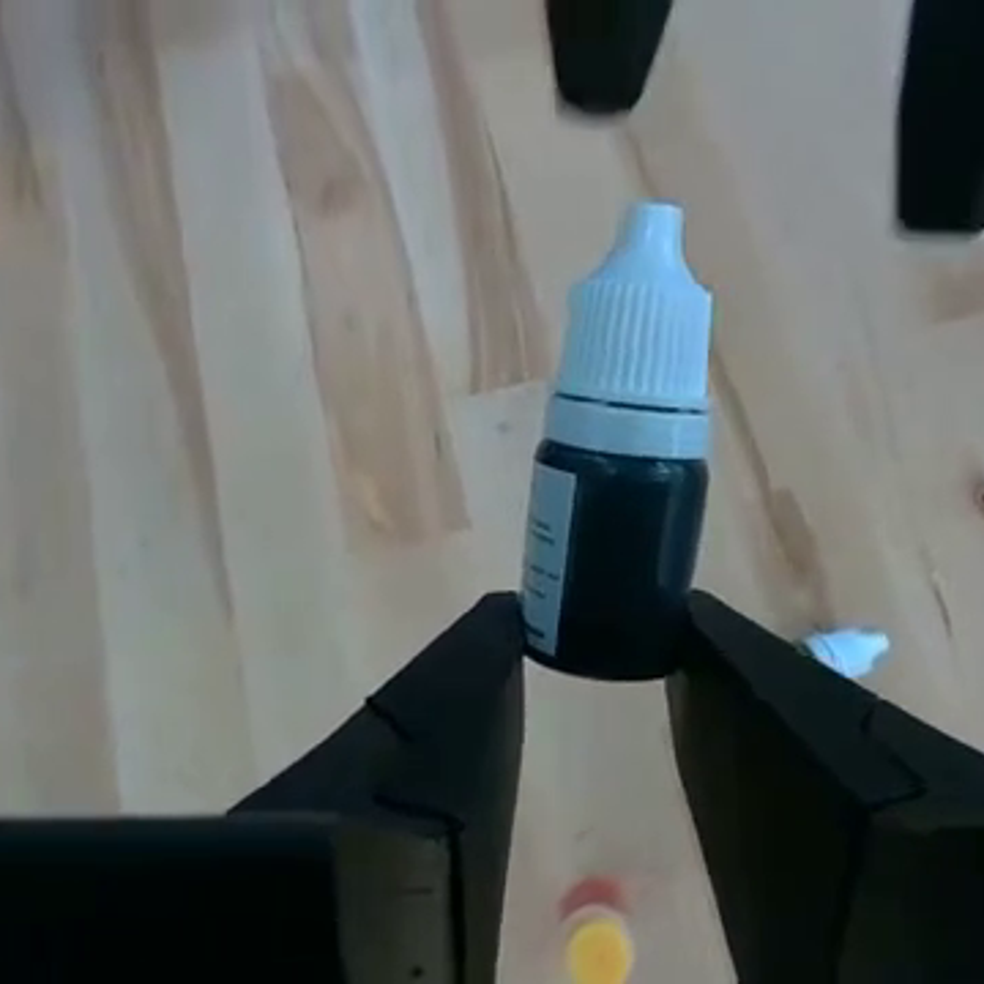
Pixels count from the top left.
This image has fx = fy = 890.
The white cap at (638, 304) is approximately 0.014 metres in width.
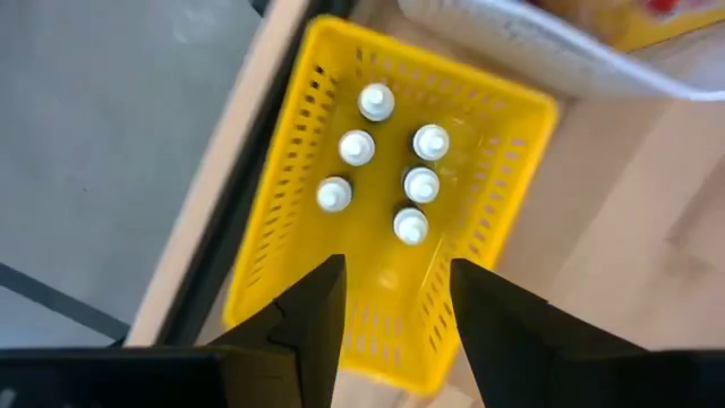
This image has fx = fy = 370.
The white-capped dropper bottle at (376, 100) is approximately 0.018 metres in width.
